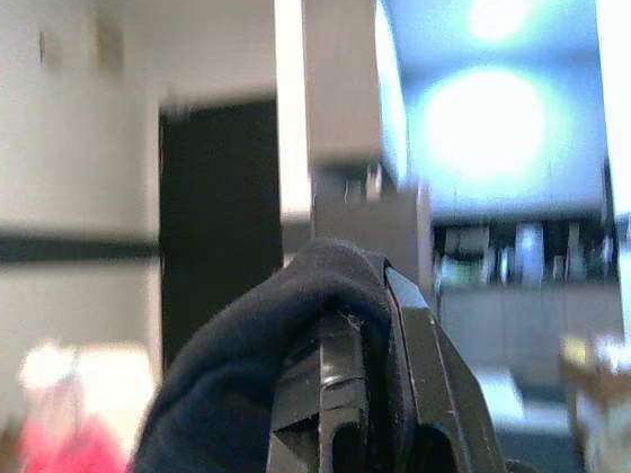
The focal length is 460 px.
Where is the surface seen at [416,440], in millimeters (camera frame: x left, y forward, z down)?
(-14, 64, 29)

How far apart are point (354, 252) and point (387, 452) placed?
0.147ft

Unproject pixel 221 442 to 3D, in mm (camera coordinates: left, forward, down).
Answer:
(19, 92, 41)

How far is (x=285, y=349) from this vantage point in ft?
0.281

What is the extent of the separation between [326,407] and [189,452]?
0.144 feet

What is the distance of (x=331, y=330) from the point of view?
0.271 feet

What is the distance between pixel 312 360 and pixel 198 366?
0.027 metres

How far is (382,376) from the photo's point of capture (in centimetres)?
7.8

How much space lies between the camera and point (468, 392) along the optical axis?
2.69 inches

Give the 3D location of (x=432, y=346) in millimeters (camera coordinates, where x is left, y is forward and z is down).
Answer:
(-19, 75, 18)

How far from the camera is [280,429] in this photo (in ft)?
0.219

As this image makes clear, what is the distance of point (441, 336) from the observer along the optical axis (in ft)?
0.253

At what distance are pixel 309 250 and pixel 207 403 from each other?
40 mm

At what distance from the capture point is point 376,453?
6.9 centimetres

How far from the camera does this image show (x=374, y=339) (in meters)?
0.081

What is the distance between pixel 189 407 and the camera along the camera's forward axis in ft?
0.308
